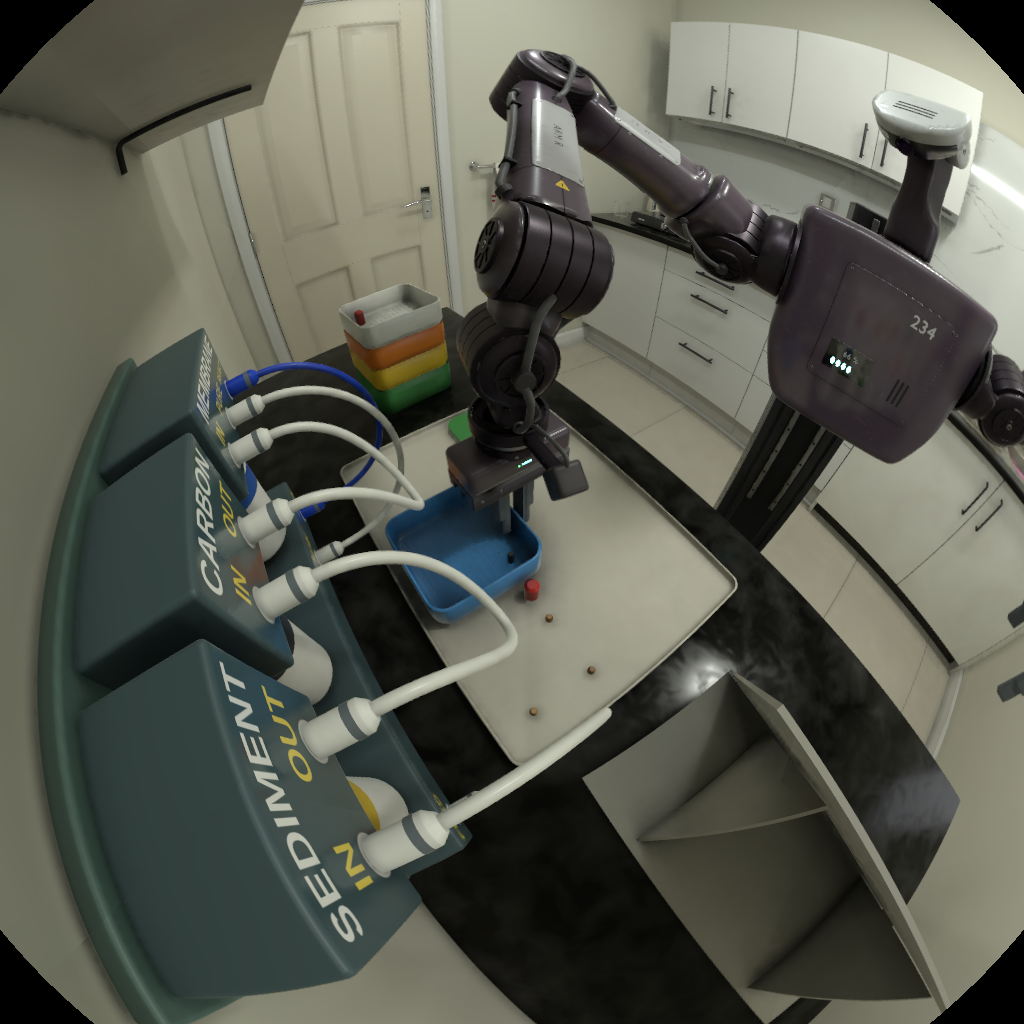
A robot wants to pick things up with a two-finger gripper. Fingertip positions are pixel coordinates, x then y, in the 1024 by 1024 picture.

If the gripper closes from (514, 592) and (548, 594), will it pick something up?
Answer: Yes

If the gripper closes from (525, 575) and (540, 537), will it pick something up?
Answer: No

